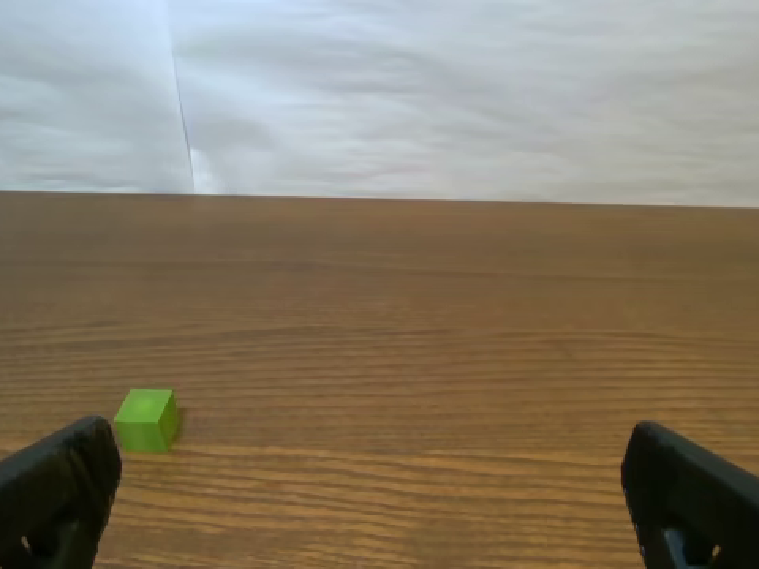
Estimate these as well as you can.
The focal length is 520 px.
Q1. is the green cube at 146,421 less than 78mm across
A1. Yes

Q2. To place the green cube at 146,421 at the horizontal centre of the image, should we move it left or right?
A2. Right

